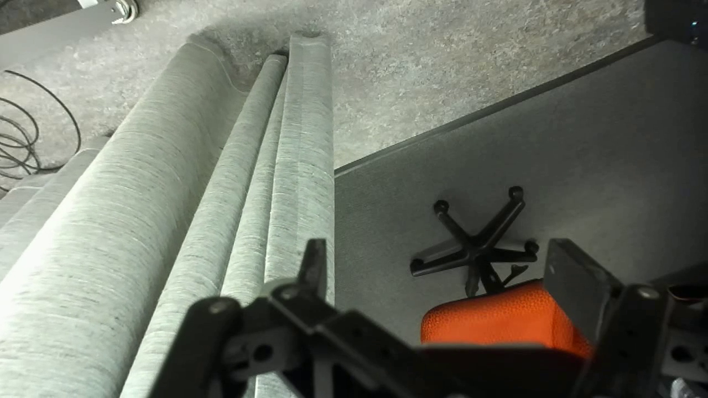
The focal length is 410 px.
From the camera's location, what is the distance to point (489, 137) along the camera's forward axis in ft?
5.148

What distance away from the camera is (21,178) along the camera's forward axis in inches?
62.81

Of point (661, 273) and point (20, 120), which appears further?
point (661, 273)

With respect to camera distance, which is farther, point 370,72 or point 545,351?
point 370,72

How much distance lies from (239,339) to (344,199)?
1560 millimetres

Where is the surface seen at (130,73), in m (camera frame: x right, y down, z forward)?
(-0.773, -0.434, 1.383)

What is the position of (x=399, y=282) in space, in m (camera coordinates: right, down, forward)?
(0.200, 0.392, 1.942)

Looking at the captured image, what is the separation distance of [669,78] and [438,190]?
92.4 centimetres

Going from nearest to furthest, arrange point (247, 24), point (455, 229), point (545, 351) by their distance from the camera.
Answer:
1. point (545, 351)
2. point (247, 24)
3. point (455, 229)

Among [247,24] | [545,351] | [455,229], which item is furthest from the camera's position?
[455,229]

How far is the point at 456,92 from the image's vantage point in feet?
4.819

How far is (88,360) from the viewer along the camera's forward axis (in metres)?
0.348

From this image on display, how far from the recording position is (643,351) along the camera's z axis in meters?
0.085

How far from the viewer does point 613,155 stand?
1.647 m

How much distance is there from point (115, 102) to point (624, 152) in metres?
1.955

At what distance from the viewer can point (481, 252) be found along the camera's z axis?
67.84 inches

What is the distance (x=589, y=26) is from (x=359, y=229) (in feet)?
3.673

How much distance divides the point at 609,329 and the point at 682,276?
8.437ft

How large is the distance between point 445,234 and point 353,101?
2.418 ft

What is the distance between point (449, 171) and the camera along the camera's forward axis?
1637mm

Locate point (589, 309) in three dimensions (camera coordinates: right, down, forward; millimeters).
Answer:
(74, 34, 129)

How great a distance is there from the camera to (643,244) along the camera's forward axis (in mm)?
1927
